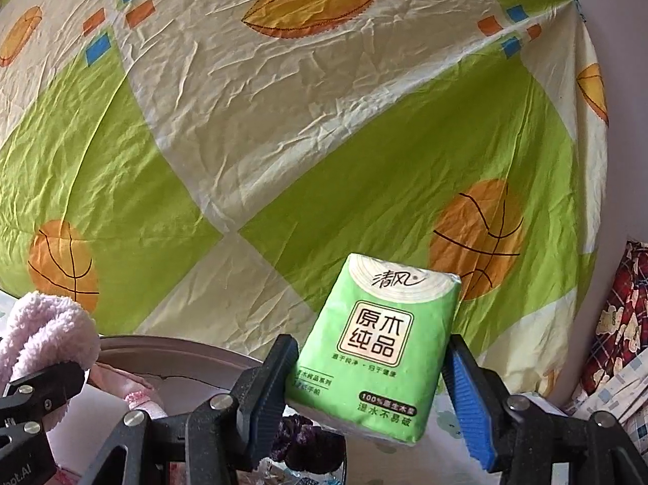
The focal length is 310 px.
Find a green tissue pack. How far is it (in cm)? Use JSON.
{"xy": [365, 374], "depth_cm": 9.5}
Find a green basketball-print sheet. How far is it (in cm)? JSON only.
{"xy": [201, 110], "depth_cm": 27.2}
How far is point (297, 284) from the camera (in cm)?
35.9
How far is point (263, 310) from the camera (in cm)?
35.6
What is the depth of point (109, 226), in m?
0.268
